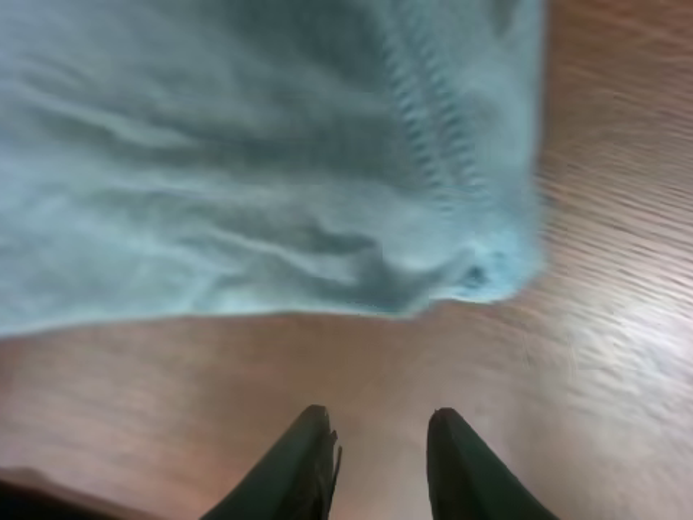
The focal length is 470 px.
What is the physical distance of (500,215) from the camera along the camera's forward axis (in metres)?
0.13

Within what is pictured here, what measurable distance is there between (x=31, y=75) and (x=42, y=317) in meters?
0.10

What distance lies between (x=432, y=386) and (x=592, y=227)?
7.8cm

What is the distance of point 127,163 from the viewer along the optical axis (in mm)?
148

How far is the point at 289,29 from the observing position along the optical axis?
0.384 feet

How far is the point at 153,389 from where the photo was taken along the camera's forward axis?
201 millimetres

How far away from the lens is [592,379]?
0.15m

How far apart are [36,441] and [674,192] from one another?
0.29 metres

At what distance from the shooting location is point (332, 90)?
122 millimetres

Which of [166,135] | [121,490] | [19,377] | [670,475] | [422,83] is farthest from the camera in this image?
[121,490]

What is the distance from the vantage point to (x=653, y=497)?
6.71 inches

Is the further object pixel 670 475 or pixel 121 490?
pixel 121 490

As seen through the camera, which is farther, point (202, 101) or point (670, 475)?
point (670, 475)

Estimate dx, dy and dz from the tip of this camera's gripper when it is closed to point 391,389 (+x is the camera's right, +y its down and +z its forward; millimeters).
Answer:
(10, 13, 76)

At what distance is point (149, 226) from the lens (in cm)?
15.8

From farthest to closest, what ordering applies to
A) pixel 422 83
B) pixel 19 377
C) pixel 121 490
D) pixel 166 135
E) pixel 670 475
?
pixel 121 490 → pixel 19 377 → pixel 670 475 → pixel 166 135 → pixel 422 83

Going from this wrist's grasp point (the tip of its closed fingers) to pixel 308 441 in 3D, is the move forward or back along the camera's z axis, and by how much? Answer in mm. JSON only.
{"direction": "back", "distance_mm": 19}

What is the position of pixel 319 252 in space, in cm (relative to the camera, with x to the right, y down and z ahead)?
(-0.8, -0.3, 14.8)

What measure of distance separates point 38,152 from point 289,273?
3.45 inches

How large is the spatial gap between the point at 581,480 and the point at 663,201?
0.381 ft

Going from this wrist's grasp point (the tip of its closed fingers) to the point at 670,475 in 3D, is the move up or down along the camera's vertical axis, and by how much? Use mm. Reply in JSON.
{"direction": "down", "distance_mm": 45}

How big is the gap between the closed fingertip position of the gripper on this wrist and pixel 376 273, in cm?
6.1

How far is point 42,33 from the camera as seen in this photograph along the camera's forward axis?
0.437 ft

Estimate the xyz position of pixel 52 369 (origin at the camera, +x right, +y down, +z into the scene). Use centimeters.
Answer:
(-12.6, 4.7, 20.9)

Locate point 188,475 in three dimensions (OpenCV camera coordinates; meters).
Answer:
(-0.075, 0.104, 0.229)

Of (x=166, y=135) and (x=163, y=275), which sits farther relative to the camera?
(x=163, y=275)
